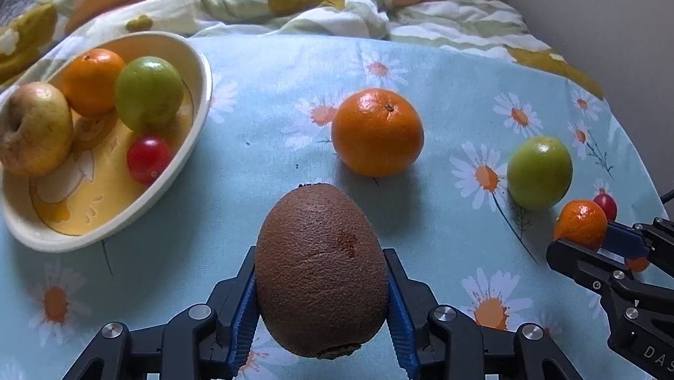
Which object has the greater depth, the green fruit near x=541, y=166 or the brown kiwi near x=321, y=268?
the green fruit

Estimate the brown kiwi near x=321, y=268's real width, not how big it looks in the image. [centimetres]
~4.4 cm

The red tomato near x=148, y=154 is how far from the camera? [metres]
~0.159 m

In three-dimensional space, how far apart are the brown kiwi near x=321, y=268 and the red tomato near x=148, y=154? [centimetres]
~13.1 cm

